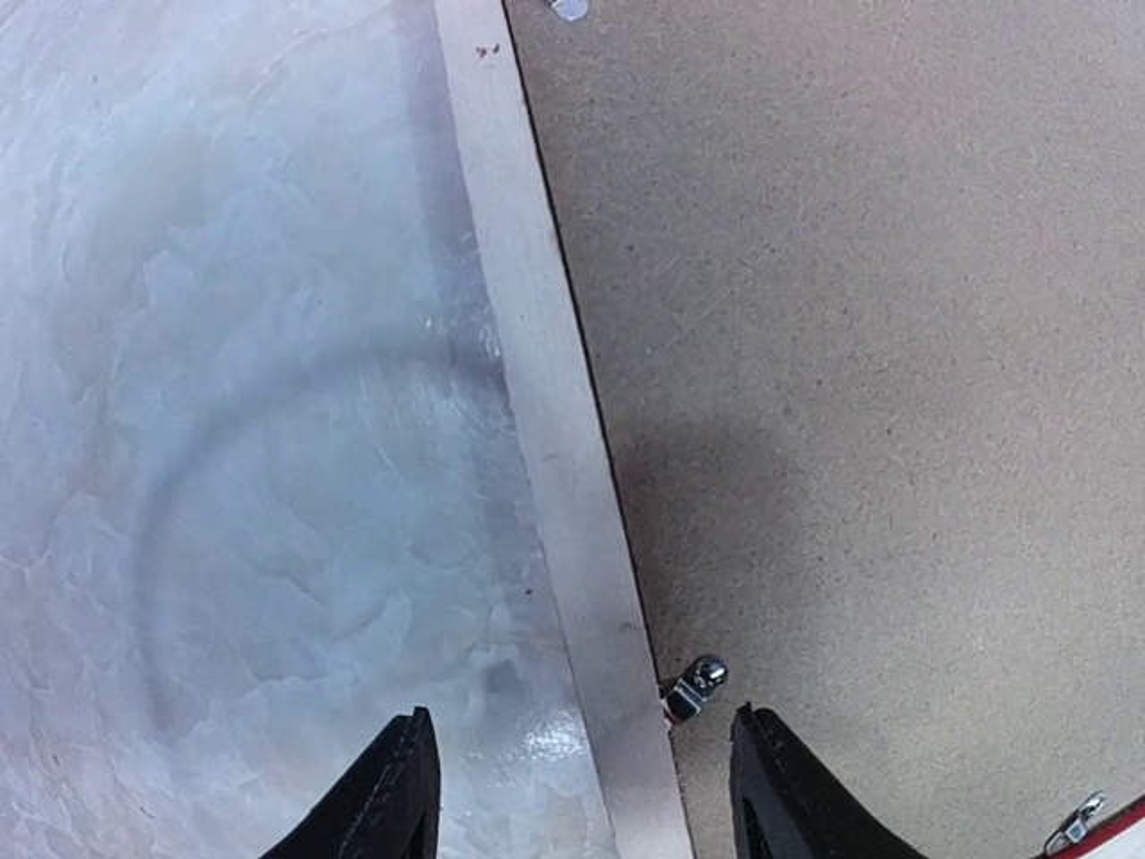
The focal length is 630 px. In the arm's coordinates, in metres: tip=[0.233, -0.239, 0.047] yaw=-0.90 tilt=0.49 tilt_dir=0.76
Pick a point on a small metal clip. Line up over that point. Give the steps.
Small metal clip: pixel (686, 693)
Where the gripper would land: (587, 677)
Error right in the picture ≈ 0.022 m
Error up in the picture ≈ -0.005 m
Picture right, in the arm's axes = (cos(yaw), sin(yaw)) = (cos(-0.90), sin(-0.90)) = (0.622, -0.783)
Picture up, in the arm's axes = (-sin(yaw), cos(yaw)) = (0.783, 0.622)
Move = error right * picture right + error up * picture up = 0.022 * (0.622, -0.783) + (-0.005) * (0.783, 0.622) = (0.010, -0.020) m
Target = tip + move = (0.233, -0.239) + (0.010, -0.020) = (0.243, -0.259) m
Length of the move = sqrt(0.010^2 + (-0.020)^2) = 0.022 m
Lined up before moving (within 0.02 m)? 0.022 >= 0.02, so no
